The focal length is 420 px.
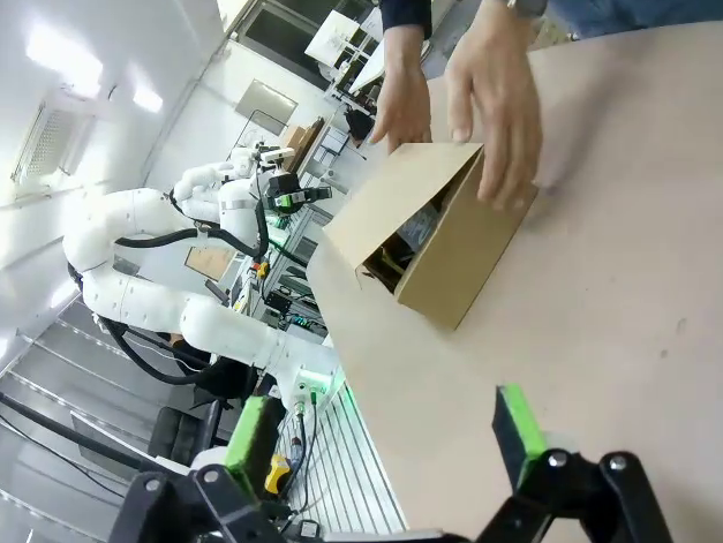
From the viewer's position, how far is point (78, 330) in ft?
12.922

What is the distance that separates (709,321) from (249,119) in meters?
6.251

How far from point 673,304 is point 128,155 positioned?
5.186m

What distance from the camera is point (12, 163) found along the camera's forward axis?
1.947 meters

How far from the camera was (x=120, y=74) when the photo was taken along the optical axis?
2942mm

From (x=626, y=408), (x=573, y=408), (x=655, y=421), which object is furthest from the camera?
(x=573, y=408)

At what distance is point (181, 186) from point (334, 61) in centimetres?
315.9

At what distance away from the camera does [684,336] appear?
0.700 ft

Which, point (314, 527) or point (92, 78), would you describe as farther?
point (92, 78)

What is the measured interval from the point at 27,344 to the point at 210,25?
4.220m

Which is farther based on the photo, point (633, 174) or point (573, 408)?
point (633, 174)

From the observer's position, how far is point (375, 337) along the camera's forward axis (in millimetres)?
608

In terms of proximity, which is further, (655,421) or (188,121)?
(188,121)

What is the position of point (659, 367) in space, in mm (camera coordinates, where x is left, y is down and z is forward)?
(-198, 63, 223)

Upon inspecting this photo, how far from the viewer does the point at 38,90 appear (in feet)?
6.141

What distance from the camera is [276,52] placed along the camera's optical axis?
561.3 cm

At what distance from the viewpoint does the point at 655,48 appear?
0.321 metres

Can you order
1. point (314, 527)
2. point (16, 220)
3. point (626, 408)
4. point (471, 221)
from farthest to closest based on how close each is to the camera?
point (16, 220), point (314, 527), point (471, 221), point (626, 408)

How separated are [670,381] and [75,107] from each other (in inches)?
135.77

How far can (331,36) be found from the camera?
14.286 ft

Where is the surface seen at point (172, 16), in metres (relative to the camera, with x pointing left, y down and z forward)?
(1.814, -2.453, 3.191)

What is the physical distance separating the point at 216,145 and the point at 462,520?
6169 millimetres

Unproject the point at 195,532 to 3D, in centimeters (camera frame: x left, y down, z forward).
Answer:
(4.5, 7.0, 9.0)
